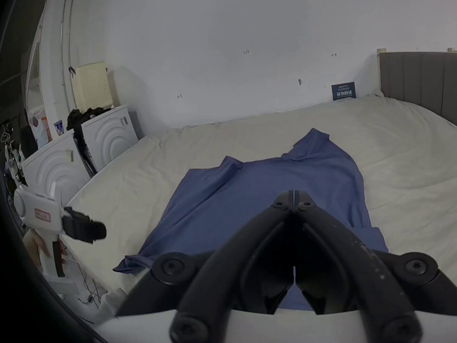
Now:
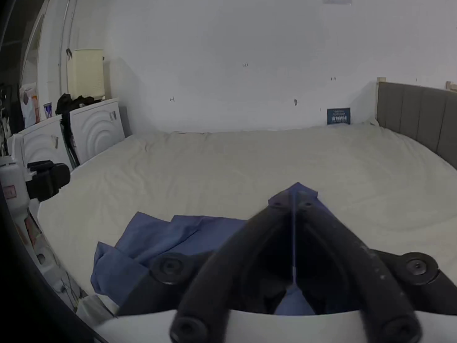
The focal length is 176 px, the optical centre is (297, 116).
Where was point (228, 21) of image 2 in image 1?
[224, 13]
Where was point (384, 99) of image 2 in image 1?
[386, 70]
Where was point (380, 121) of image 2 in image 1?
[385, 92]
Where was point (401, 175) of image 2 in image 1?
[408, 138]
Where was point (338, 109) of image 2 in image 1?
[343, 84]
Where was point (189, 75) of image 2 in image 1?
[193, 71]
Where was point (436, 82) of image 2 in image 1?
[436, 48]
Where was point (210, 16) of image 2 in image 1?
[206, 10]
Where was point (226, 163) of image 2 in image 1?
[238, 146]
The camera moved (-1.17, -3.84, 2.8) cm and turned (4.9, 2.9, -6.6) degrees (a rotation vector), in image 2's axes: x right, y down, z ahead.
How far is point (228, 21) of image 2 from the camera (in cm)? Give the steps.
In image 1: (224, 13)
Lens distortion: too large to triangulate
Depth by eye ≈ 107.1 cm
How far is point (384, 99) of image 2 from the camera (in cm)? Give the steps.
In image 1: (386, 70)
Lens distortion: too large to triangulate
Depth by eye ≈ 104.3 cm
